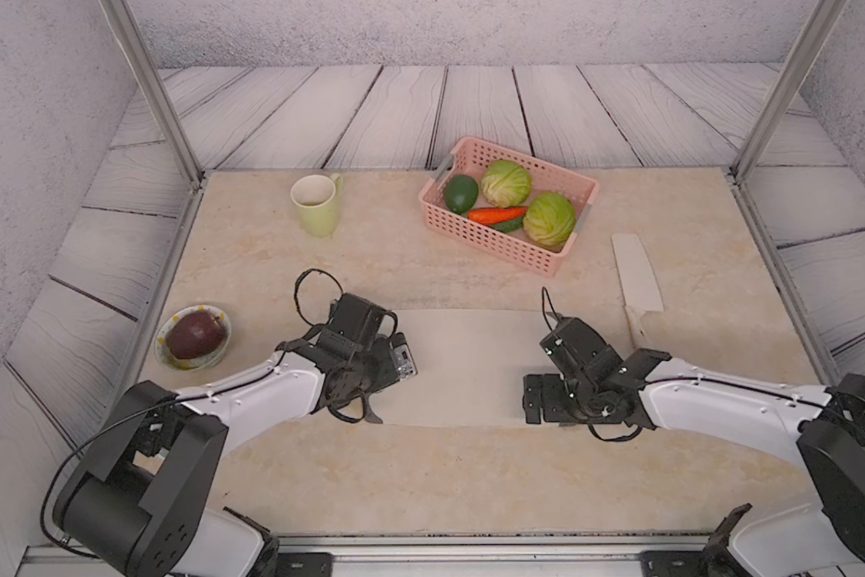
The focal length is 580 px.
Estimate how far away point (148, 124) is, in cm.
112.0
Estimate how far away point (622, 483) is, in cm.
82.9
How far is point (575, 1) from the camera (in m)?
0.985
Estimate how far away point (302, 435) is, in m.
0.880
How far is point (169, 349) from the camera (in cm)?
92.0
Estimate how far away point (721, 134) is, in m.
1.215
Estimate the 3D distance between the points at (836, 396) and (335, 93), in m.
0.910
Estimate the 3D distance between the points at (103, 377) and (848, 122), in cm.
129.6
